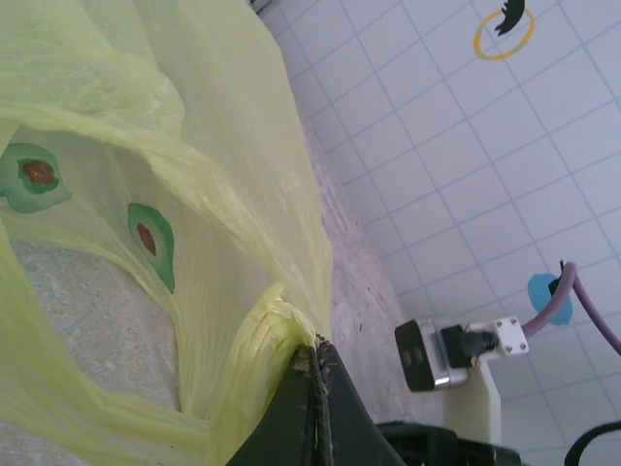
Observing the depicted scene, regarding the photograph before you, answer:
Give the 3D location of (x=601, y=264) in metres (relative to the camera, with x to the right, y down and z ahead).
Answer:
(0.412, 0.042, 0.531)

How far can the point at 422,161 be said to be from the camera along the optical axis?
61.3cm

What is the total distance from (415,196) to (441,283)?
150 mm

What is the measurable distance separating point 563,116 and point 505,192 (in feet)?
0.411

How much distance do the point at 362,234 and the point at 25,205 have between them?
438 millimetres

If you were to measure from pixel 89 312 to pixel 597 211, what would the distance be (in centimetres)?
61.6

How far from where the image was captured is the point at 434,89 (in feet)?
1.937

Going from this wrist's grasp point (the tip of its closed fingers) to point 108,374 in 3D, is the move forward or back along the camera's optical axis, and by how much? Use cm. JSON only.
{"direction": "forward", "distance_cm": 9.3}

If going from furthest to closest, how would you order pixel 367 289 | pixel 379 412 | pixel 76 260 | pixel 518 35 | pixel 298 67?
pixel 298 67, pixel 518 35, pixel 367 289, pixel 379 412, pixel 76 260

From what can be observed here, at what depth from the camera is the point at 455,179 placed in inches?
23.44

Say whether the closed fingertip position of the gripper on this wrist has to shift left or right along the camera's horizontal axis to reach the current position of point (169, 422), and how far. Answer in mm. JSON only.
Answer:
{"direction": "left", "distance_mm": 74}

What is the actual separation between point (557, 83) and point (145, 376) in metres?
0.610

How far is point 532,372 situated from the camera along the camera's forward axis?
0.587 metres

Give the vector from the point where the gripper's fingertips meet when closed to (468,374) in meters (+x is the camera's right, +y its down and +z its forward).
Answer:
(0.087, 0.045, 0.115)

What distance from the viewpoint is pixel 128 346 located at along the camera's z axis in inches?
8.02

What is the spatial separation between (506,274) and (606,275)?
128 mm

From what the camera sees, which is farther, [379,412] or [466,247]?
[466,247]

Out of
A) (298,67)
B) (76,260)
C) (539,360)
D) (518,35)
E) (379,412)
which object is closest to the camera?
(76,260)

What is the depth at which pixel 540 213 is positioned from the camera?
0.553m

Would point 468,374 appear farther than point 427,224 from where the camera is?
No

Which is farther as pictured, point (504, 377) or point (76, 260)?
point (504, 377)

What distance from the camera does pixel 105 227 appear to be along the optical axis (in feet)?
0.729

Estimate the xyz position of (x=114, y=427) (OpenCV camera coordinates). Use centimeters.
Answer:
(-9.1, 9.0, 17.5)

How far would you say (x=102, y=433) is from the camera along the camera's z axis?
17.2cm

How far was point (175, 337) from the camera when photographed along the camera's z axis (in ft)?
0.753

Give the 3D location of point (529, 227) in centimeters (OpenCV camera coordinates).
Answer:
(32.7, -1.1, 56.2)

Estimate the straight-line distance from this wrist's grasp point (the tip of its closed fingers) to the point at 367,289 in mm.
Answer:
408
